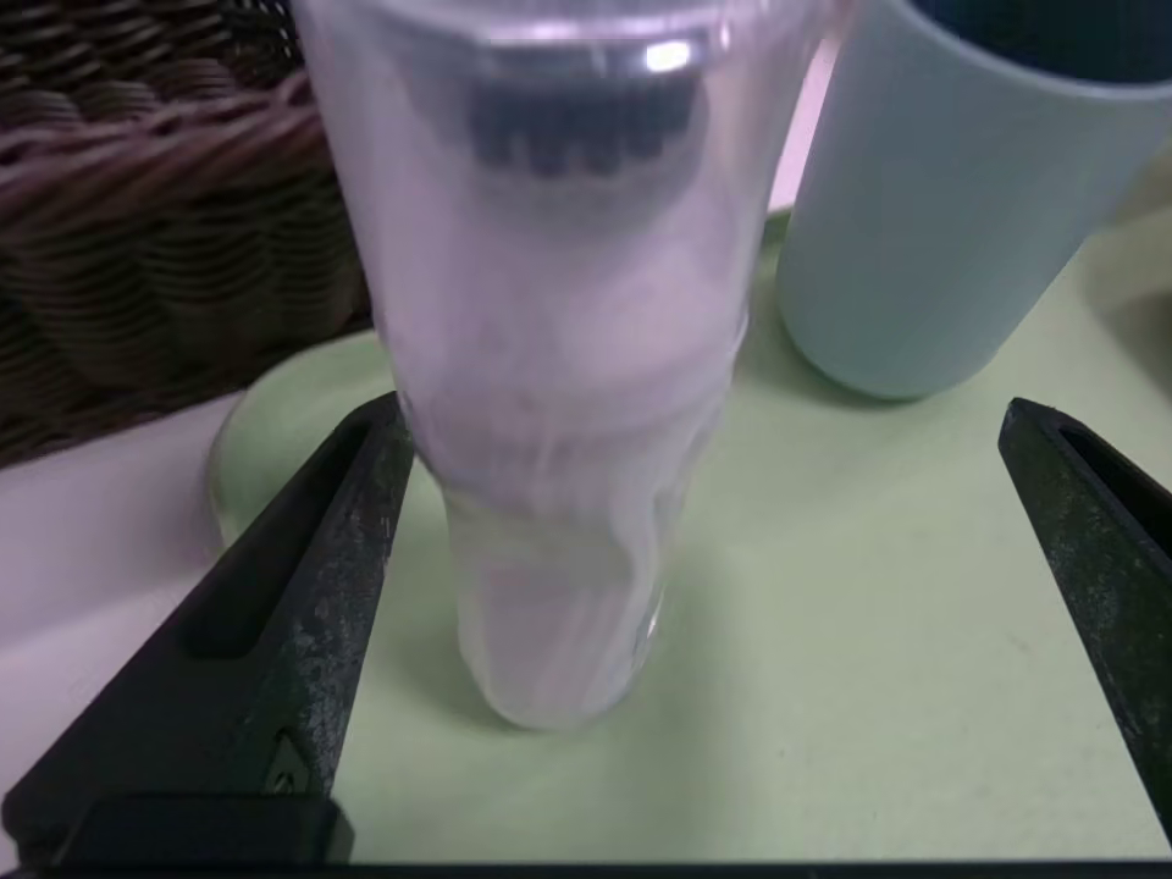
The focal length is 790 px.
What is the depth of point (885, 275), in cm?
18.1
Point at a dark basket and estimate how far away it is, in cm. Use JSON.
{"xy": [112, 258], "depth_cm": 14.2}
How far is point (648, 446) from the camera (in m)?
0.08
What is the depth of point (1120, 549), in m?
0.09
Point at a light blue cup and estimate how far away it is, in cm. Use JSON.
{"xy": [1007, 101], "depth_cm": 13.7}
